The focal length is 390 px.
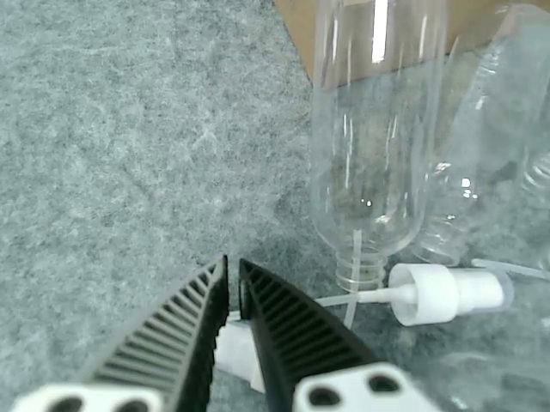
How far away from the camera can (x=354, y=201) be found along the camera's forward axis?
0.153 metres

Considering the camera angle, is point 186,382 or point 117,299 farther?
point 117,299

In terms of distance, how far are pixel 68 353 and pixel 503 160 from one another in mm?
184

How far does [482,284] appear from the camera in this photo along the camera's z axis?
13.2cm

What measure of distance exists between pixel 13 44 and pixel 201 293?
0.160 metres

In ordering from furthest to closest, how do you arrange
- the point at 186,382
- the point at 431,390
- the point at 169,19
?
the point at 169,19
the point at 431,390
the point at 186,382

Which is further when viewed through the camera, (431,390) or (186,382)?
(431,390)

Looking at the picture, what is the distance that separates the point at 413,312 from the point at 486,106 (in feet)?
0.304

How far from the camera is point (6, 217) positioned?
0.521 feet

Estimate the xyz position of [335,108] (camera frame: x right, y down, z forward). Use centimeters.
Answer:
(2.5, -4.2, 16.2)

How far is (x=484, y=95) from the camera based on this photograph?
162mm

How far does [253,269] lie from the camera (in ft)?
0.406

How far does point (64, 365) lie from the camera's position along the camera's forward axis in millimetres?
143

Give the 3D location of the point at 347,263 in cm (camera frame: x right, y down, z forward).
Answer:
(2.8, 2.1, 14.7)

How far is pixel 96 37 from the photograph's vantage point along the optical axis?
0.179 m

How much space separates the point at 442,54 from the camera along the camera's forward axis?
0.164 m

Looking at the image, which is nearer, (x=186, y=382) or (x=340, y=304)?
(x=186, y=382)

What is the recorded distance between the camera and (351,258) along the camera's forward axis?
0.148 metres

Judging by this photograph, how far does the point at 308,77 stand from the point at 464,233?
3.56 inches

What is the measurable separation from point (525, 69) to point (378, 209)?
0.089m

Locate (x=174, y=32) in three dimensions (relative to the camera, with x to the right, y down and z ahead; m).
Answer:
(-0.046, -0.081, 0.178)

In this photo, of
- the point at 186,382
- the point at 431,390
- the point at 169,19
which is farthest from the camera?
the point at 169,19

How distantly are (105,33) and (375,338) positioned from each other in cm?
17.6
